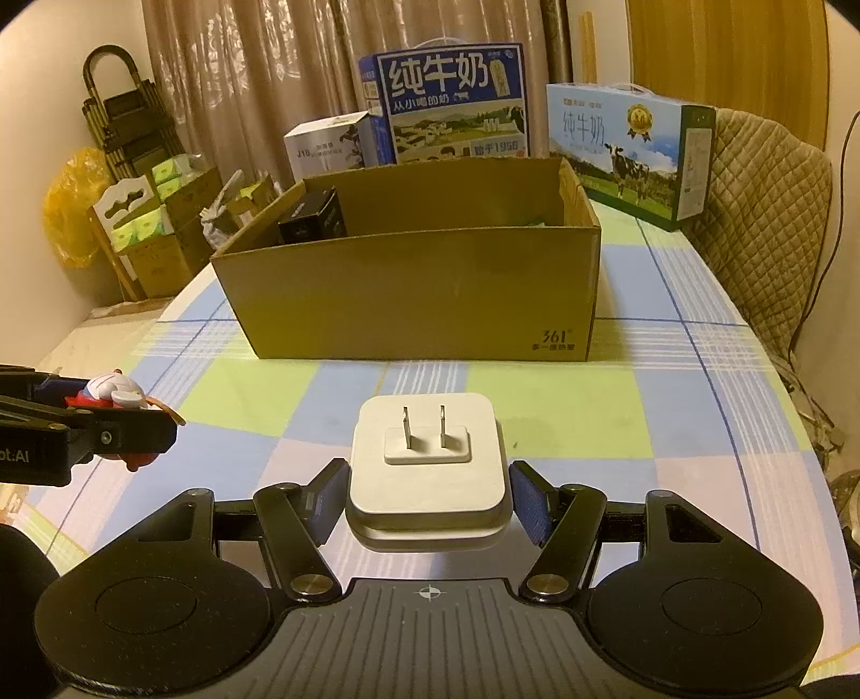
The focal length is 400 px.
the small white box at column 325, row 145 vs the white plug adapter at column 428, row 473 nearer: The white plug adapter
the curtain at column 242, row 81 depth value: 128.6 cm
the white plug adapter at column 428, row 473 real width: 5.1 cm
